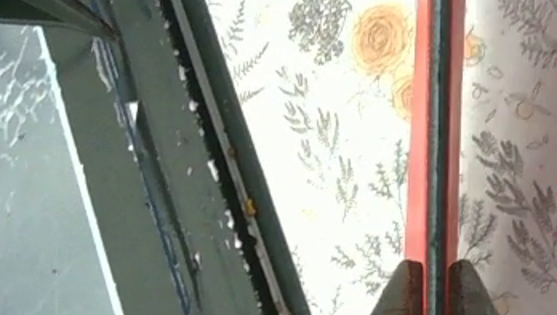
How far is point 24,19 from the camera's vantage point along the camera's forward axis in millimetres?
319

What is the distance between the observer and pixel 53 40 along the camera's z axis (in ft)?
1.94

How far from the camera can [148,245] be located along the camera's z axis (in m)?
0.50

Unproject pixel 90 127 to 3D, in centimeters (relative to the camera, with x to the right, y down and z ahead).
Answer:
(-13.3, -2.1, 55.4)

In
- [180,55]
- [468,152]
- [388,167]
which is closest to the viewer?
[468,152]

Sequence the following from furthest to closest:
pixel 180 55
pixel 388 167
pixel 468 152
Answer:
pixel 180 55 > pixel 388 167 > pixel 468 152

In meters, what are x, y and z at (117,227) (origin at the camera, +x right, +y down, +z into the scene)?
(-0.110, 0.051, 0.527)

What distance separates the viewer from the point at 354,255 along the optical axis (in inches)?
15.45

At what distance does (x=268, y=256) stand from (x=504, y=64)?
0.629 ft

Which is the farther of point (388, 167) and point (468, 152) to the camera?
point (388, 167)

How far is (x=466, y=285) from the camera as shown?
0.393 ft

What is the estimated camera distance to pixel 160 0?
1.698ft

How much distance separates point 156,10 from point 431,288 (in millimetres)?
434

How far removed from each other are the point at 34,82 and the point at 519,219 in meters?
0.42

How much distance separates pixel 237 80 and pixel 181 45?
61 mm

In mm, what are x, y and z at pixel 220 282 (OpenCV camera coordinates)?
(-35, 80, 459)

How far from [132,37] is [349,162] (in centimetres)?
21.4

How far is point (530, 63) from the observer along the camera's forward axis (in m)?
0.33

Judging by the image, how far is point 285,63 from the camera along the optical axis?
1.434ft

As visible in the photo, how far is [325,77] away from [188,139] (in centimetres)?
11.8

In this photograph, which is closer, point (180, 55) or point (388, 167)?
point (388, 167)

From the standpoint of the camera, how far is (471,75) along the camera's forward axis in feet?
1.15
